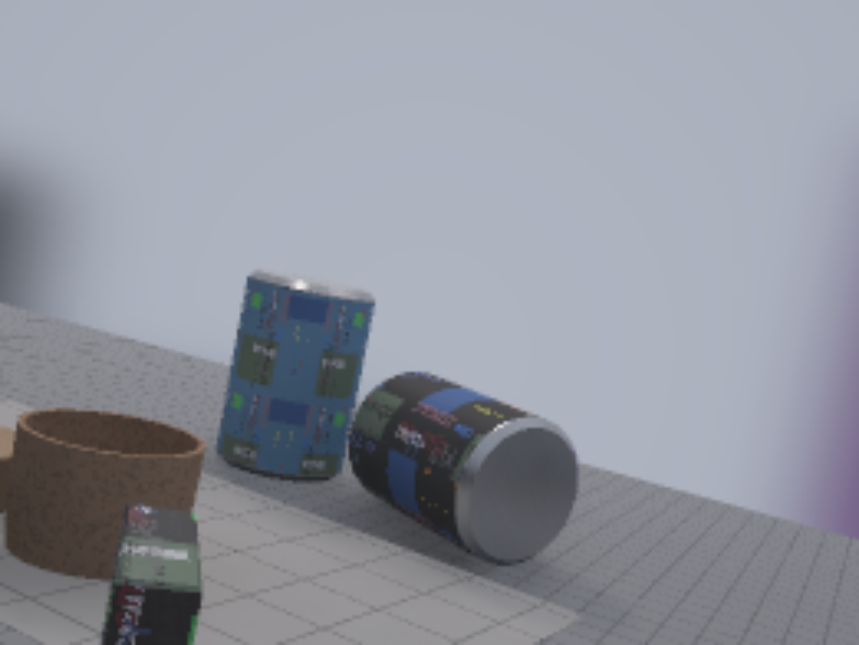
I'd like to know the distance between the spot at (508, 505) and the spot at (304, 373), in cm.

14.6

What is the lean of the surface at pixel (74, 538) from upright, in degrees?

5

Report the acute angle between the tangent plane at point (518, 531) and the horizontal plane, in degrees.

90

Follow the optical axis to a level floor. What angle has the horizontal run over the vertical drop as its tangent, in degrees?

85

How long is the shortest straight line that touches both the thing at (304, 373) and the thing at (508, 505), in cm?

2.4

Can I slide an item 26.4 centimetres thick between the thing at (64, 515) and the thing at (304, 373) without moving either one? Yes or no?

No.

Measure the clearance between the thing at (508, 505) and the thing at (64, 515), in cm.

12.1

